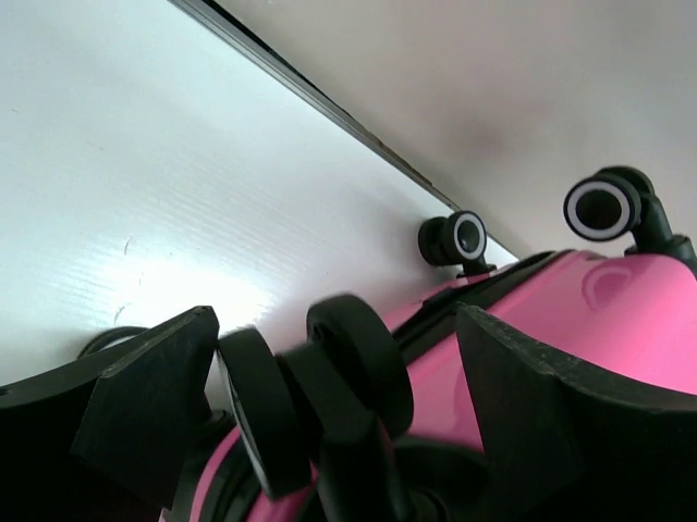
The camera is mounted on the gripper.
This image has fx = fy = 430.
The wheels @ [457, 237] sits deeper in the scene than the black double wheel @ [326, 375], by 0.282 metres.
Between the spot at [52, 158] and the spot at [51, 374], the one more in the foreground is the spot at [51, 374].
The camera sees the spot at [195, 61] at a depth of 0.308 metres.
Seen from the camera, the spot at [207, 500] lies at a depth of 0.177 metres.
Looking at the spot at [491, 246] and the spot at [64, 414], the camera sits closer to the spot at [64, 414].
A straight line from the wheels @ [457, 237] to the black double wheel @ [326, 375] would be 0.309 metres long.
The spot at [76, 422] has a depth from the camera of 0.074 metres.
